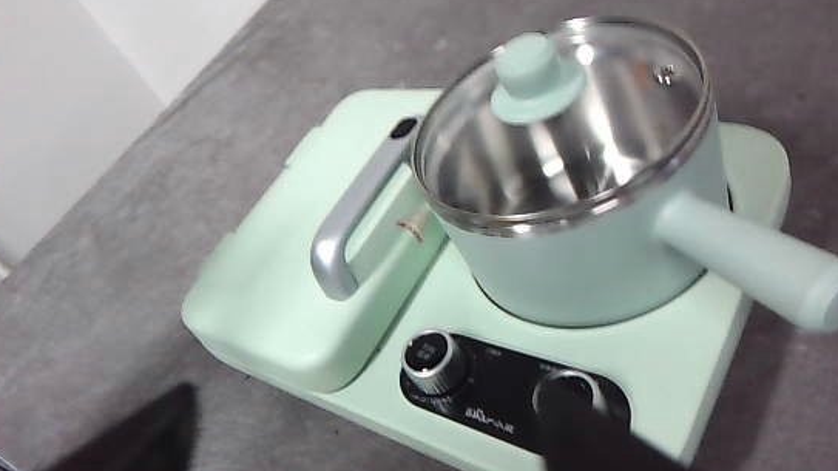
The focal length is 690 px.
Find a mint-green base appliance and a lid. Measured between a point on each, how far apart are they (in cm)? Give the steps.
Mint-green base appliance: at (255, 306), depth ≈ 47.4 cm
Lid: at (582, 113), depth ≈ 35.6 cm
Difference across the image ≈ 21.6 cm
Depth difference = 47.4 - 35.6 = 11.8 cm
Distance = √(difference across the image² + depth difference²) = √(21.6² + 11.8²) = 24.6 cm
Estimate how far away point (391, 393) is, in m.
0.412
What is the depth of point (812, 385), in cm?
35.8
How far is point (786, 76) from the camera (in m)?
0.501
